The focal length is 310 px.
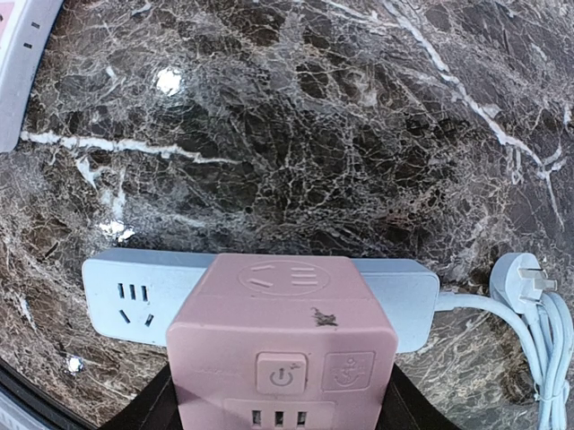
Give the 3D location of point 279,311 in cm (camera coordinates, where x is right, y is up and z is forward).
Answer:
(0.0, -2.5, 7.8)

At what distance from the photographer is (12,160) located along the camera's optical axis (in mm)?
146

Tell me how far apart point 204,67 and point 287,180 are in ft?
0.232

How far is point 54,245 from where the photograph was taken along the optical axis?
0.155 m

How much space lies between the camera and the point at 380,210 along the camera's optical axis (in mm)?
149

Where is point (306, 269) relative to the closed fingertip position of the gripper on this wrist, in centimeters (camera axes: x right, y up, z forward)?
(0.9, 3.3, 1.4)

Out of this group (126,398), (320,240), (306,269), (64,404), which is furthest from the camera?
(64,404)

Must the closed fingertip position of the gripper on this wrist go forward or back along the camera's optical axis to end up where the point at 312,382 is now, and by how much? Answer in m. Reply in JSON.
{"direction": "back", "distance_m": 0.023}

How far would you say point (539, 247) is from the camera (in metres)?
0.152

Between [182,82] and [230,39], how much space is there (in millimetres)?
32

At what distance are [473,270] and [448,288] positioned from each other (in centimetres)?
1.9

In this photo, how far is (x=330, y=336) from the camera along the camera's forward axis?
0.069 metres

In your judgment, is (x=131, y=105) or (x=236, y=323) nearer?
(x=236, y=323)

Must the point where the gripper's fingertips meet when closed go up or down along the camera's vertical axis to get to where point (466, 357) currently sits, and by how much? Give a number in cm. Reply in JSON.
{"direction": "down", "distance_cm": 4.4}

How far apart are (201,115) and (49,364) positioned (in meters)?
0.218

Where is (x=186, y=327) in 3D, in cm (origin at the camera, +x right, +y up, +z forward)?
(-2.2, -2.7, 6.9)

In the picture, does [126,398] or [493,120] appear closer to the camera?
[126,398]

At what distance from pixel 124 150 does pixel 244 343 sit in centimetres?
12.4

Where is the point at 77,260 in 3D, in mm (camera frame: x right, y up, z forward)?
(-121, -27, 157)

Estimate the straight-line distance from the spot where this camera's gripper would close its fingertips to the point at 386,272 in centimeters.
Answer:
6.5

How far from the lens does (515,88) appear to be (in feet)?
0.443

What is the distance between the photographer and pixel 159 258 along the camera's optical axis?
13.7cm

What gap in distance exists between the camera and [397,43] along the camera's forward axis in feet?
0.438

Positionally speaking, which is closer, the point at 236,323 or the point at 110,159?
the point at 236,323

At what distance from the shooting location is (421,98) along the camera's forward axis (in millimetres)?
139

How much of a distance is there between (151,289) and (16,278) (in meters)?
0.132

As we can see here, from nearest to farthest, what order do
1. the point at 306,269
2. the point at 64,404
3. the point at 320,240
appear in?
the point at 306,269 < the point at 320,240 < the point at 64,404
